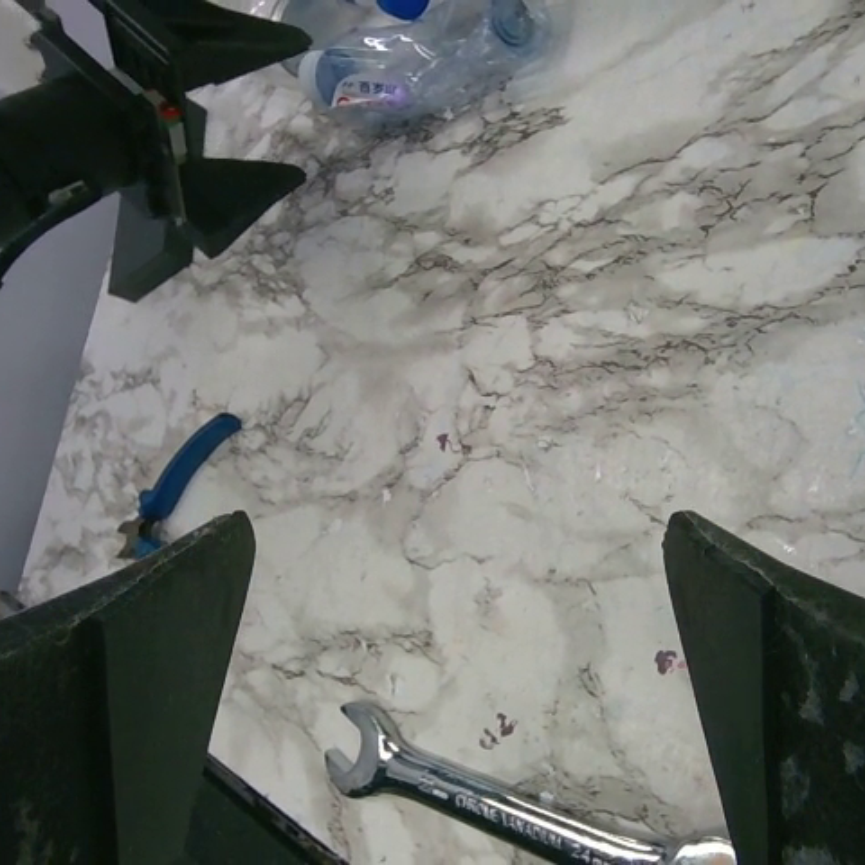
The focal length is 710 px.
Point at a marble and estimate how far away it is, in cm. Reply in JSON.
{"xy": [723, 269], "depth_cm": 27.8}
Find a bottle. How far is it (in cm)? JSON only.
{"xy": [435, 63], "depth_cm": 42.5}
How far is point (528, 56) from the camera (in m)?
0.375
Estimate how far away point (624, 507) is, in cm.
28.4
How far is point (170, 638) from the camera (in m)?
0.111
